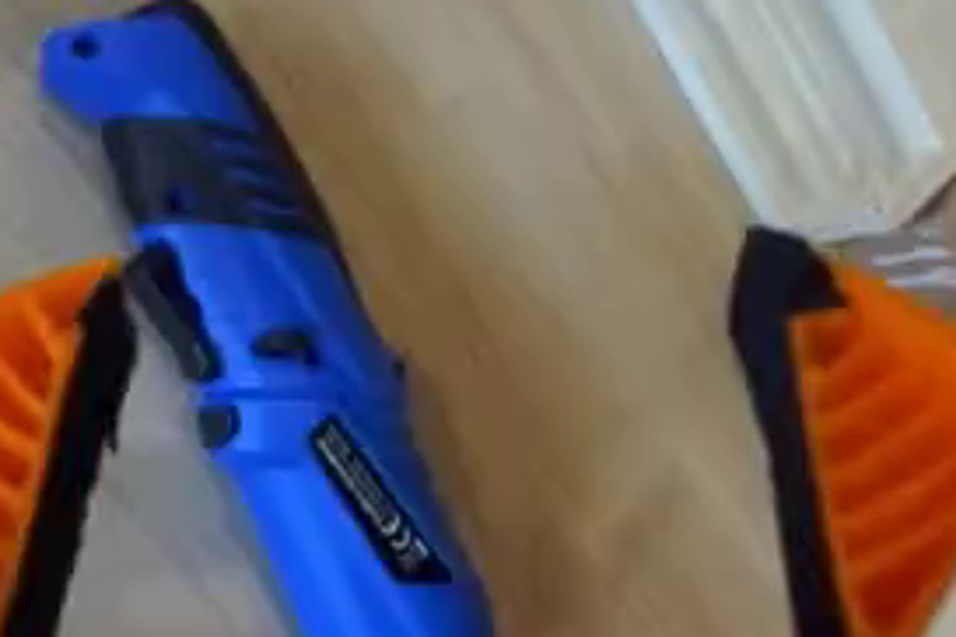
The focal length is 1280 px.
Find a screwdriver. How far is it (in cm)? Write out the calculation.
Pixel: (278, 421)
Edges: (208, 449), (397, 357)
Span in pixels = √((397 − 208)² + (449 − 357)²) = 210 px
Actual span ≈ 5.2 cm
Distance from the camera = focal length × actual span / span in pixels = 1280 × 5.2 / 210 = 31.7 cm
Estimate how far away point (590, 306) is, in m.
0.397
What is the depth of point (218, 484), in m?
0.332
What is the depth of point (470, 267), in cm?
37.8
